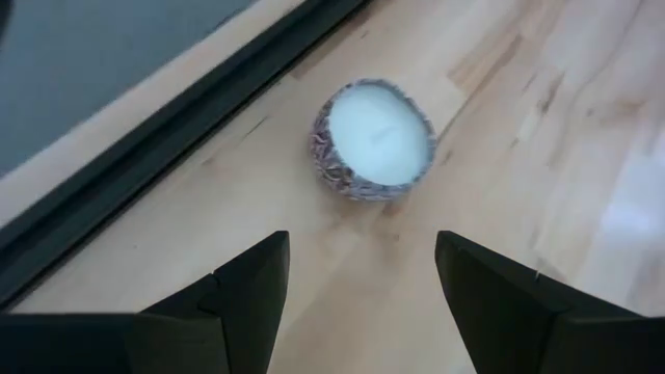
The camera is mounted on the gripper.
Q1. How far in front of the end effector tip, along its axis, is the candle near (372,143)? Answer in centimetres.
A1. ~6.8 cm.

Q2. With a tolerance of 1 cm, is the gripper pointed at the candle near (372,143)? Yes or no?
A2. No.

